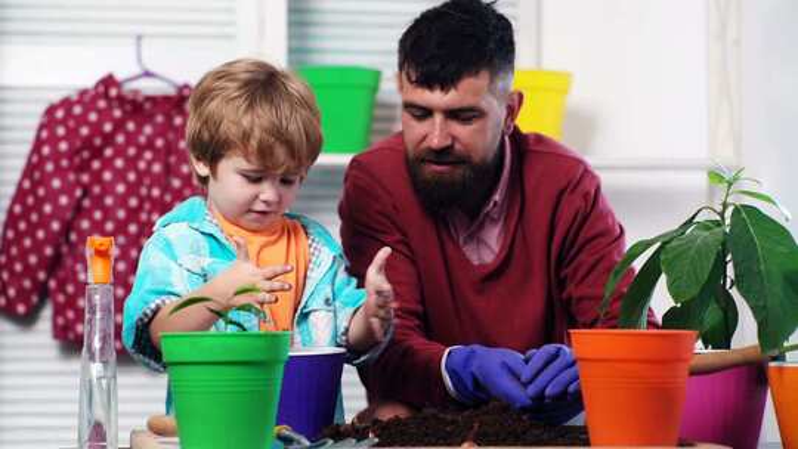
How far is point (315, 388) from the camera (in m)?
2.607
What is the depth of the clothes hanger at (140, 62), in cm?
467.7
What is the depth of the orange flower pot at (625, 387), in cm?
248.1
